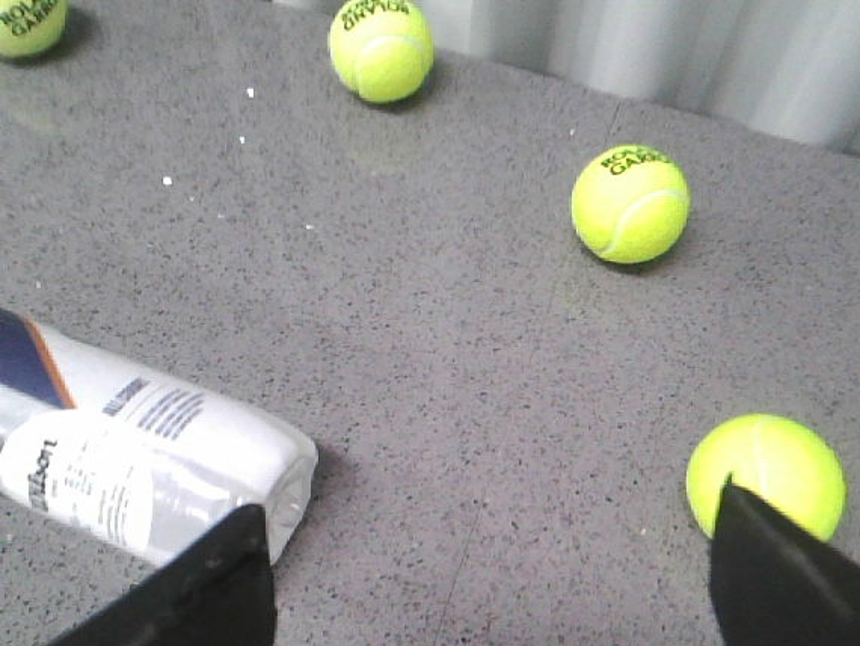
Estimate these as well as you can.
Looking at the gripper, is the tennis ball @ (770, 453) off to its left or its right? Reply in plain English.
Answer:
To line up with the tennis ball @ (770, 453), the gripper must shift right.
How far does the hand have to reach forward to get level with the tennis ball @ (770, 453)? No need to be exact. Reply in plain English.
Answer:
Moving straight along its axis, the tool tip reaches the level of the tennis ball @ (770, 453) after 18 centimeters.
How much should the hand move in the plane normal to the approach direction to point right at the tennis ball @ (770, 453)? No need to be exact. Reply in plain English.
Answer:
The in-plane displacement from the gripper axis to the tennis ball @ (770, 453) amounts to 12 centimeters right and 8 centimeters down.
